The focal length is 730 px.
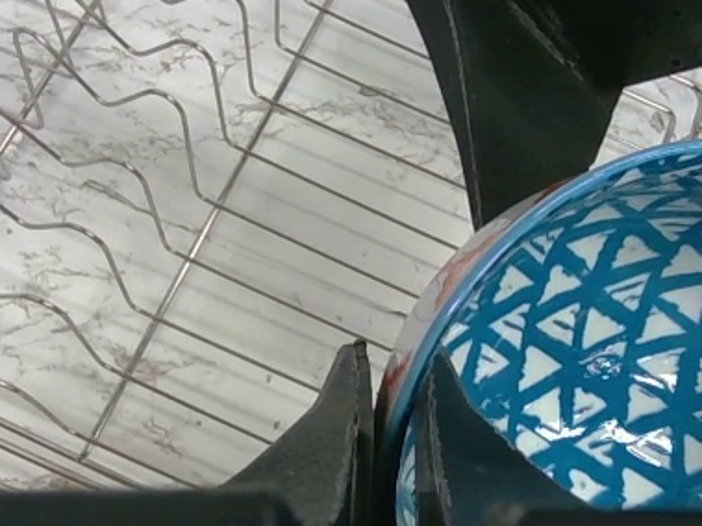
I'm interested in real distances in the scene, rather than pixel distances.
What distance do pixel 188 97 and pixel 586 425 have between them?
0.973 ft

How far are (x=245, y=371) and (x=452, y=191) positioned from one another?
0.142 meters

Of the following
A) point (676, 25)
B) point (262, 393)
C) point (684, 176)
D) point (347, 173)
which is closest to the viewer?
point (684, 176)

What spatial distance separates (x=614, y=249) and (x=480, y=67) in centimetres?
5.8

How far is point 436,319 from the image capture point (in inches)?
4.29

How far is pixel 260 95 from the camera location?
1.310 feet

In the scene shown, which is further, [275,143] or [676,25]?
[275,143]

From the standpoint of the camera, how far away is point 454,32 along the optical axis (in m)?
0.178

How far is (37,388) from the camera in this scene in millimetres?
359

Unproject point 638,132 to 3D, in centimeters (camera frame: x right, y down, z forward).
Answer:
(16.1, -7.3, 39.7)

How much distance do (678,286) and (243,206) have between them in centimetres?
26.0

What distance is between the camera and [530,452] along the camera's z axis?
0.174m

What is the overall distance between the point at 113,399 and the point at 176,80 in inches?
6.86

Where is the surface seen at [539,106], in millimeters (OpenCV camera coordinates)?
(50, -41, 189)

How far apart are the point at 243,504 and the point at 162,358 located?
1.116 feet

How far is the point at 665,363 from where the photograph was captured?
6.67 inches

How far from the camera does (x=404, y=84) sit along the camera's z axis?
40.3 centimetres

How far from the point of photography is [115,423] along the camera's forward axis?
1.163 feet

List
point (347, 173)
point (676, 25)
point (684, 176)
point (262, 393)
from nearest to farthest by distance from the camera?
point (684, 176), point (676, 25), point (262, 393), point (347, 173)

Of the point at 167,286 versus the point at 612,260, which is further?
the point at 167,286

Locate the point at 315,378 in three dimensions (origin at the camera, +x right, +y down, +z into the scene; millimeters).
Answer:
(-17, 57, 361)

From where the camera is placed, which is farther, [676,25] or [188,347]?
[188,347]

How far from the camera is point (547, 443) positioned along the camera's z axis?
0.176 m
